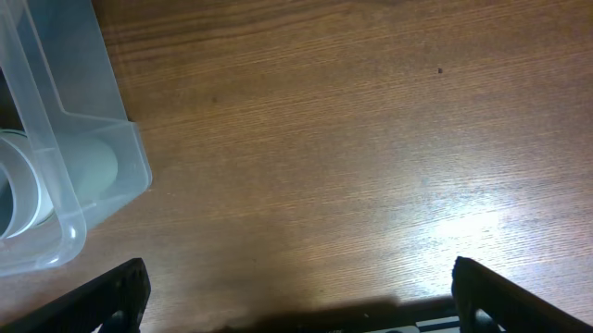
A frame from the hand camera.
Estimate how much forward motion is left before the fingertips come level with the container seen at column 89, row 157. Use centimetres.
17.5

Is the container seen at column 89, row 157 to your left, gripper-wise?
Yep.

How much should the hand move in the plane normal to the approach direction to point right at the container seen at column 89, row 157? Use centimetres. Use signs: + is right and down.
[-18.6, 3.4]

